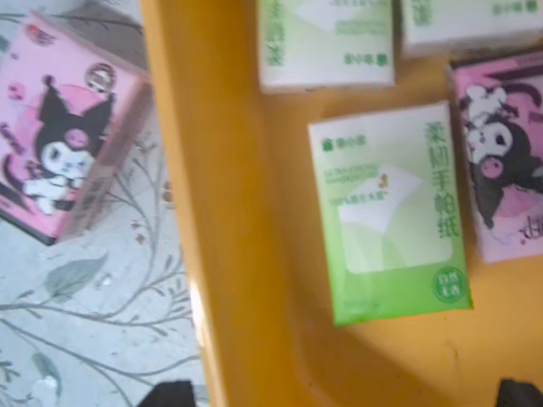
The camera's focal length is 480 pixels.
is the green packet at (384, 154) too wide for a gripper opening of 13cm? Write 1 for yes and 0 for no.

0

In this wrist photo, which way must the green packet at (384, 154) be shifted sideways to sit at the horizontal centre?

left

